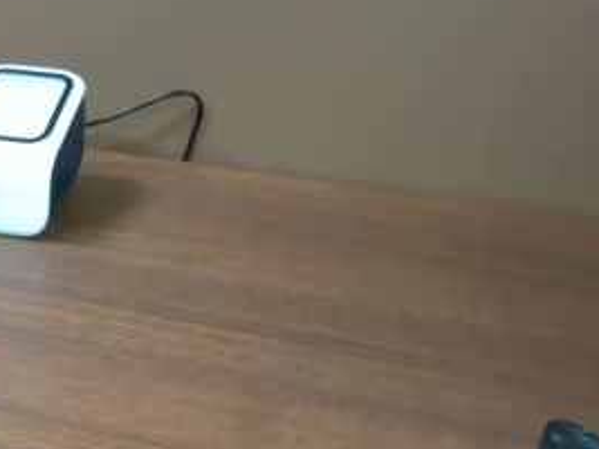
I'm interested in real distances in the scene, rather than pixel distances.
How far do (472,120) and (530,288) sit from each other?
0.154m

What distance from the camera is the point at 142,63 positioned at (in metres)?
0.599

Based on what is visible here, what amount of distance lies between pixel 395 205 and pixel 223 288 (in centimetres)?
19.4

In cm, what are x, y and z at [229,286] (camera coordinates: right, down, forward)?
(-4.6, 3.9, 46.8)

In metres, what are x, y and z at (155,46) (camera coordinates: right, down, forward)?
(-0.120, -0.148, 0.590)

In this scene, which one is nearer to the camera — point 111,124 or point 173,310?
point 173,310

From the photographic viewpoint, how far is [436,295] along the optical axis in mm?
494

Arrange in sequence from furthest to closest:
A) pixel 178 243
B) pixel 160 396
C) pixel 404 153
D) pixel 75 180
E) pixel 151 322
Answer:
pixel 404 153 → pixel 75 180 → pixel 178 243 → pixel 151 322 → pixel 160 396

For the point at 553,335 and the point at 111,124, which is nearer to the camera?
the point at 553,335

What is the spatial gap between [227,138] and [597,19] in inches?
11.57

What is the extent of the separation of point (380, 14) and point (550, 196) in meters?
0.206

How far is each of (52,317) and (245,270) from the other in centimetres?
13.3

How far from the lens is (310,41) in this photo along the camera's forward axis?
580 mm

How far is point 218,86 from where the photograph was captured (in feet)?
1.979

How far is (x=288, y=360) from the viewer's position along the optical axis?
1.354 ft

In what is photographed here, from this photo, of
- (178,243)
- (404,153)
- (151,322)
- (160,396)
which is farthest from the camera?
(404,153)

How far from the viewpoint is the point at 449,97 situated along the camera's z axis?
1.952 feet

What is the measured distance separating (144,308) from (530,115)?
13.55 inches

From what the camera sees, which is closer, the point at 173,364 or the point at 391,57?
the point at 173,364

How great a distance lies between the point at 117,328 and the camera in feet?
1.359

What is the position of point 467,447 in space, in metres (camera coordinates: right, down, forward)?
(0.079, 0.108, 0.375)

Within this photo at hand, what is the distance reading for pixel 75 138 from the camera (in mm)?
512

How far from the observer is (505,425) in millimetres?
392
